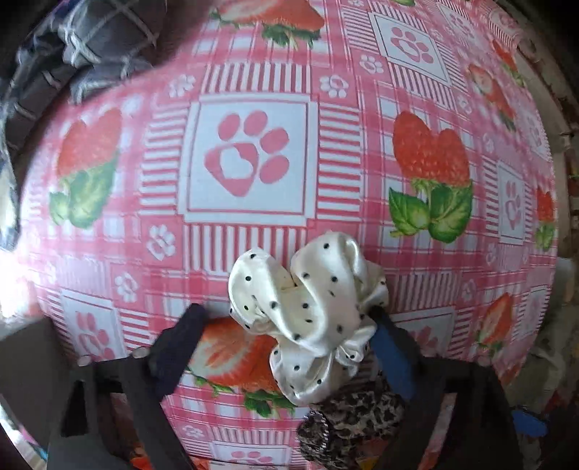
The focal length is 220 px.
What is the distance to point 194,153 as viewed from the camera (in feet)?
0.341

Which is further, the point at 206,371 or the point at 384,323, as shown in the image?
the point at 206,371

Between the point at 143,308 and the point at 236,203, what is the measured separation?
8.5 cm

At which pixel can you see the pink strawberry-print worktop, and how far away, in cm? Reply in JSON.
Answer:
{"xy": [253, 159], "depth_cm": 10.7}

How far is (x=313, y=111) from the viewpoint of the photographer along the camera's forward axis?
0.106 meters

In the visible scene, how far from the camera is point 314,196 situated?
4.37 inches

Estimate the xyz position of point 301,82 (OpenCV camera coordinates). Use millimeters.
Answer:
(10, -95, 103)

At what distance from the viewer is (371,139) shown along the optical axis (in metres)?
0.110

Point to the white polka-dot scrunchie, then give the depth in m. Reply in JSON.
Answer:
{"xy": [307, 315], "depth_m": 0.087}

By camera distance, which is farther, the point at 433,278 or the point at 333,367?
the point at 433,278

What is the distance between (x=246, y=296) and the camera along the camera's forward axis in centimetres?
9.9

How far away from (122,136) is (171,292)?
0.102m

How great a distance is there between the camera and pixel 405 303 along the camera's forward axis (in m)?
0.122

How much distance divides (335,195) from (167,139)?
9.9cm

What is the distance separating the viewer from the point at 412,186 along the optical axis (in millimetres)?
114

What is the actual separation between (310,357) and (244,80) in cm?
15.4

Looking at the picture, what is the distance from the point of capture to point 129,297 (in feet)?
0.360

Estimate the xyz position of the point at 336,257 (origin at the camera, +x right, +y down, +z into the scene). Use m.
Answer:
(0.023, 0.005, 0.096)
